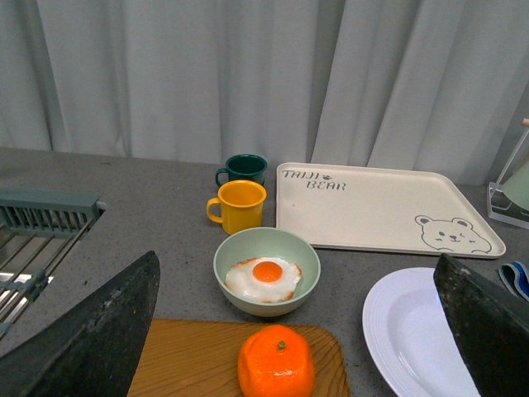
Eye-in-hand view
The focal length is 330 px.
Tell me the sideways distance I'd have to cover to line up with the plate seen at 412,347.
right: 163 millimeters

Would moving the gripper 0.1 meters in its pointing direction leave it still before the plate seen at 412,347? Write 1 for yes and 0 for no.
1

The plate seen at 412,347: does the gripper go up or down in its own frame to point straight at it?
down

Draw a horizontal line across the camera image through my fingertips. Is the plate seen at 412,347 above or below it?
below

